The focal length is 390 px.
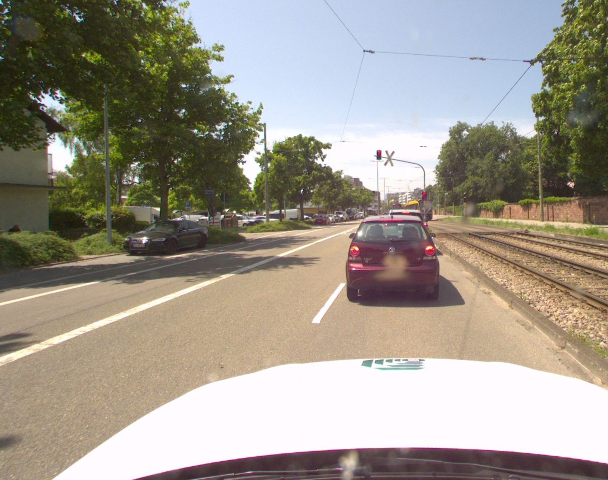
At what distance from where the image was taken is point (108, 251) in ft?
61.4

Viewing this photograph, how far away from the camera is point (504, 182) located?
60.0 m

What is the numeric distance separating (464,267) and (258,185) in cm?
4419

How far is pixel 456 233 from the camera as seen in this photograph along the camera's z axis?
78.2 feet

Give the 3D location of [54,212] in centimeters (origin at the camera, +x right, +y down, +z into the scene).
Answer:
(-1366, -166, 2570)

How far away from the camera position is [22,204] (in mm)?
23744

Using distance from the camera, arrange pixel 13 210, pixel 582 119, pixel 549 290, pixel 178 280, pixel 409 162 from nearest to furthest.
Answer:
pixel 549 290, pixel 178 280, pixel 582 119, pixel 13 210, pixel 409 162

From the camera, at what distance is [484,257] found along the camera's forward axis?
1206 cm

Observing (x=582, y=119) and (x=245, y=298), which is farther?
(x=582, y=119)

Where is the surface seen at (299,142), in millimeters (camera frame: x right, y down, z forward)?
(-201, -12898, 52524)

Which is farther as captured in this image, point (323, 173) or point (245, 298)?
point (323, 173)

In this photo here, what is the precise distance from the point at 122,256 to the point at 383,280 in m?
14.8

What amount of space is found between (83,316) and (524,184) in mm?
75942

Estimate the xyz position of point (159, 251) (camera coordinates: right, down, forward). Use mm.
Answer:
(-5707, 404, 18007)

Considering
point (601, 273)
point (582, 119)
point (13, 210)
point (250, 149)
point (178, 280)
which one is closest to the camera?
point (601, 273)

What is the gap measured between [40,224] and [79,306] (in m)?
19.7

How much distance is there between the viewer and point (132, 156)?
80.2 feet

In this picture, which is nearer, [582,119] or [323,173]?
[582,119]

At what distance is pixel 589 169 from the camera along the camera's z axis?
23.3 metres

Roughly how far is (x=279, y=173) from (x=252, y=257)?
3129cm

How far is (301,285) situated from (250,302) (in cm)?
156

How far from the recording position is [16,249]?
49.3ft

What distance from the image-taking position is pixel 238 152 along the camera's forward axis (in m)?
24.8
